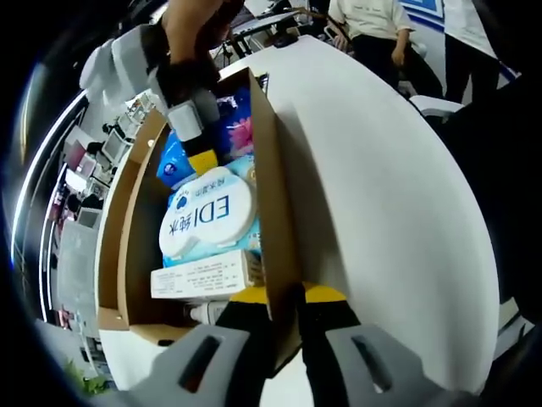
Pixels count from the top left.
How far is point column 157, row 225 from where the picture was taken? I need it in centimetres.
Point column 157, row 225 sits about 17.3 cm away.
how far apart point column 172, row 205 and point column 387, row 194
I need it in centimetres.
~21.3 cm
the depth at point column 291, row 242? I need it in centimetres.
Close to 14.3 cm.
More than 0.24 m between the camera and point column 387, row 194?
No
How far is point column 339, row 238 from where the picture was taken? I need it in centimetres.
Roughly 15.6 cm from the viewpoint.
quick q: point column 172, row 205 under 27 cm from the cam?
Yes
